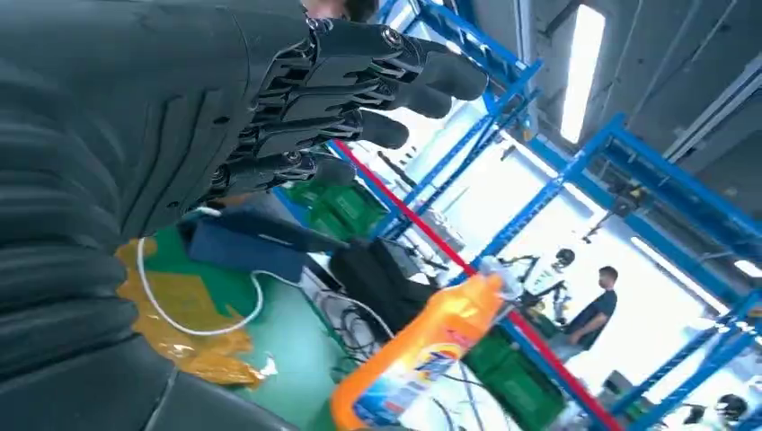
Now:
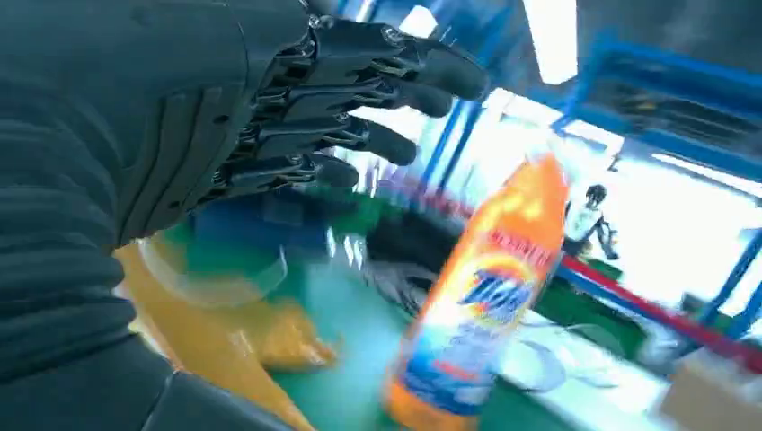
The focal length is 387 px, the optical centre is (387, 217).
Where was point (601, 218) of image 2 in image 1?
[562, 282]
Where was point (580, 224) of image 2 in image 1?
[542, 280]
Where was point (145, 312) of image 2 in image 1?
hidden
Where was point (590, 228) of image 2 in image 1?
[549, 287]
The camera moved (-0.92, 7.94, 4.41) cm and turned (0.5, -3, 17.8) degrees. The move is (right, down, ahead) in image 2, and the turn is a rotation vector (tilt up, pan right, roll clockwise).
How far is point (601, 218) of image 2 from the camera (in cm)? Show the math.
Match in image 1: (562, 282)
Lens distortion: small
With the camera's turn undone = (562, 282) rotated by (-0.5, 3, -17.8) degrees = (599, 226)
Shift in y = 226 - 218 = 8 px, too small to triangulate
Depth by eye ≈ 419.3 cm
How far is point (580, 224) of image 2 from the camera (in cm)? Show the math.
Match in image 1: (542, 280)
Lens distortion: small
With the camera's turn undone = (542, 280) rotated by (-0.5, 3, -17.8) degrees = (579, 230)
Shift in y = 230 - 224 = 6 px, too small to triangulate
Depth by eye ≈ 422.3 cm
